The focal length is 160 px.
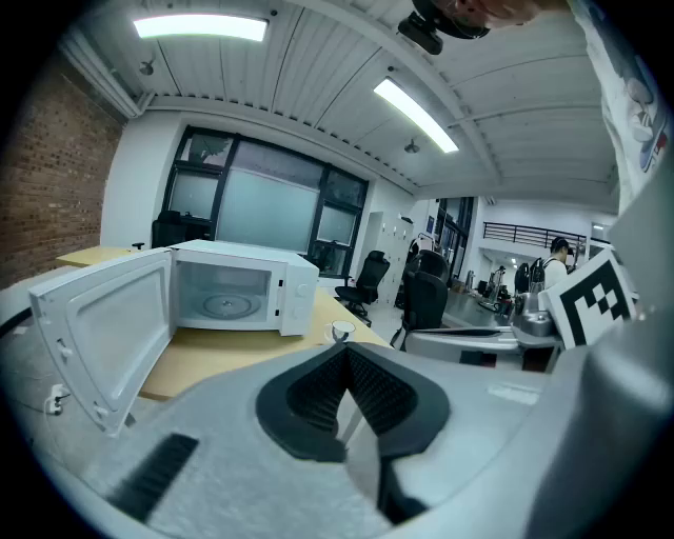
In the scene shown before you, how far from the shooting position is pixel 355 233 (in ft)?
10.639

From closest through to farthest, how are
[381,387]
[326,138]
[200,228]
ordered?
[381,387] < [200,228] < [326,138]

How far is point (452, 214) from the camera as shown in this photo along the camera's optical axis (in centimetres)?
432.2

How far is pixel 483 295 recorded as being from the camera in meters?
4.315

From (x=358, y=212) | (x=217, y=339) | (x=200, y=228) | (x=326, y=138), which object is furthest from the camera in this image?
(x=358, y=212)

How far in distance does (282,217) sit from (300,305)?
2.426 m

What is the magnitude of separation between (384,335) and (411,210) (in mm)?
2894

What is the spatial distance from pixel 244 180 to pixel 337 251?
6.945 ft

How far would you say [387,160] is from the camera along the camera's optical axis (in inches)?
101.80

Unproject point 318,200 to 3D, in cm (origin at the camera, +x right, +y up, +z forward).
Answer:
(-39.8, 122.6, 274.4)

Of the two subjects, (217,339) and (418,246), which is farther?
(418,246)

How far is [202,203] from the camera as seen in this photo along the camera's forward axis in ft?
6.180

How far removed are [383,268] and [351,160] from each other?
1.997m

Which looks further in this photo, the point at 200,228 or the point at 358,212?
the point at 358,212

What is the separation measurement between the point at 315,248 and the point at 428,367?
3.003m

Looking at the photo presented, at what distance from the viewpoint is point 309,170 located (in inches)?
99.91

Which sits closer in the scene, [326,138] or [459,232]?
[326,138]

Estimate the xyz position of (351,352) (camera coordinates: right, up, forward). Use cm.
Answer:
(0.7, -5.5, 9.7)

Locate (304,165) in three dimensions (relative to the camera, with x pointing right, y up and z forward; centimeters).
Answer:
(-62.7, 180.1, 248.2)

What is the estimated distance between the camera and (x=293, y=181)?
97.40 inches

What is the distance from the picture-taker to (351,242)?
3.281 meters

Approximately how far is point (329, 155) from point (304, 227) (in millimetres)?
1337

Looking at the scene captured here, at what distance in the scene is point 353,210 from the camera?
3102 millimetres
